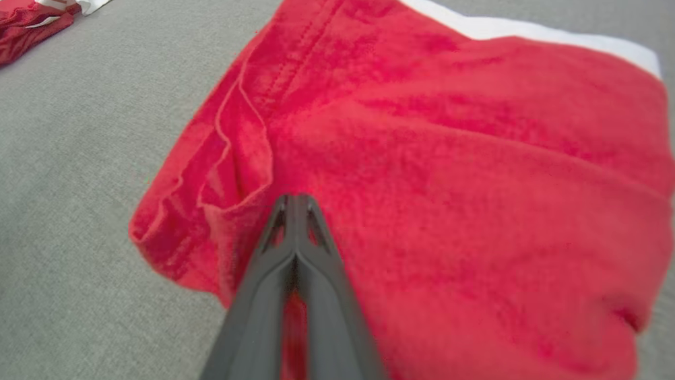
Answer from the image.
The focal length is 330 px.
**Question:** What's the camera depth reading for the spot at <378, 64> (centimetres)?
**Answer:** 12.5 cm.

**Question:** The spot at <106, 91> vs the spot at <335, 51>: how much deeper into the scene is the first (centimetres)?
**Answer:** 10.8 cm.

**Question:** Depth estimate for the spot at <116, 284>, please. Report lengths in centimetres.
**Answer:** 14.4 cm.

**Question:** Between the spot at <92, 104> and the spot at <396, 58>, what's closest to the camera?
**Answer:** The spot at <396, 58>.

**Question:** I want to know how far the spot at <368, 155> is from the camera. Report lengths in centimetres.
**Answer:** 10.8 cm.

**Question:** The spot at <368, 155> is how far from the spot at <335, 51> (centimetres)?
**Answer:** 4.5 cm.

